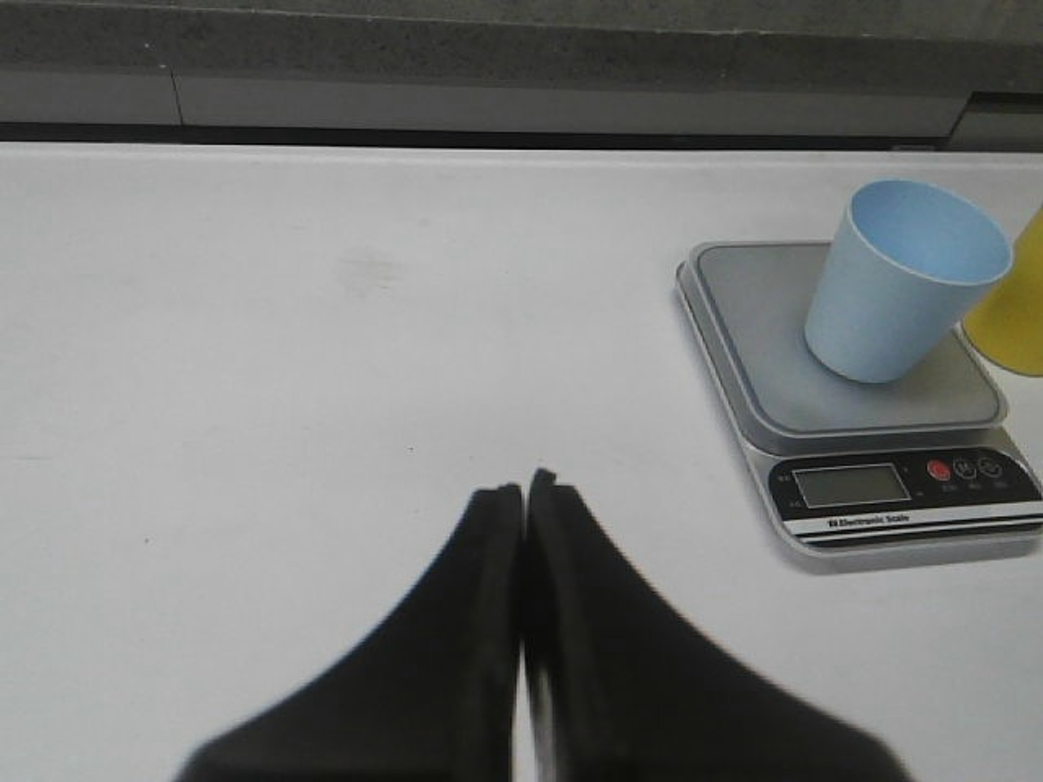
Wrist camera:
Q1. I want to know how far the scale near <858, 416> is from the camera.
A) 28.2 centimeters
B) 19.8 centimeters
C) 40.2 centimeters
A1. C

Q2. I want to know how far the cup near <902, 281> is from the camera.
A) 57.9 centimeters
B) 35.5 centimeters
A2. B

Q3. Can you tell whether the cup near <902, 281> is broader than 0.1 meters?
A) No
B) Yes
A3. A

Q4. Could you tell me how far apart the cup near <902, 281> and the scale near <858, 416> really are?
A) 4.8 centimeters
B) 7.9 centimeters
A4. B

